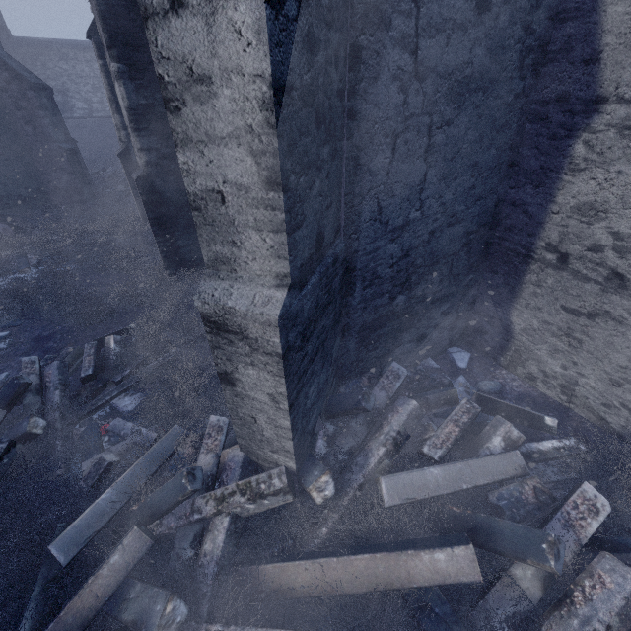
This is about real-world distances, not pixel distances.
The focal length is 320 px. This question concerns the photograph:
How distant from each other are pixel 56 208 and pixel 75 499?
12.8m

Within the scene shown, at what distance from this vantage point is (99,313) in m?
5.84

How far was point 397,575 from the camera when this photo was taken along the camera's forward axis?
7.19 feet

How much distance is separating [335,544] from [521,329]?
3523 millimetres

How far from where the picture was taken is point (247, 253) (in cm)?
188

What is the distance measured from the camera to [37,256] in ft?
26.6

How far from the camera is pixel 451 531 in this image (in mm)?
2516

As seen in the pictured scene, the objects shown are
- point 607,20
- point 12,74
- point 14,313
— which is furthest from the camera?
point 12,74

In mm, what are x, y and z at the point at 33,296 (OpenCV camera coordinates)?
(-5624, -383, 6281)

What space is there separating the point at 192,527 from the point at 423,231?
356 cm

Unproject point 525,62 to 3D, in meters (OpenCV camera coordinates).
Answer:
(2.03, -2.43, 3.04)

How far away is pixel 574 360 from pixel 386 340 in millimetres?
2227

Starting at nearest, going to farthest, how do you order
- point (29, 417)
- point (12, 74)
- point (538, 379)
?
point (29, 417)
point (538, 379)
point (12, 74)

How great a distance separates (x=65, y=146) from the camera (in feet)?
36.4

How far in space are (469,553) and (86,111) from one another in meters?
40.8

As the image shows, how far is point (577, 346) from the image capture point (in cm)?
372

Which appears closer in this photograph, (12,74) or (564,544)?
(564,544)

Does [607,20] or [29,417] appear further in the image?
[29,417]

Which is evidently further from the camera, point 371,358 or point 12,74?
point 12,74

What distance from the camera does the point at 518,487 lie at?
2812mm

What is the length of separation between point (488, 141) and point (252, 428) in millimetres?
3649

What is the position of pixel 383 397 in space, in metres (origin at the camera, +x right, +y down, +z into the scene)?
(0.76, 0.93, 3.56)

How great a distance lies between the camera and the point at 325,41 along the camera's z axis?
5.80 feet
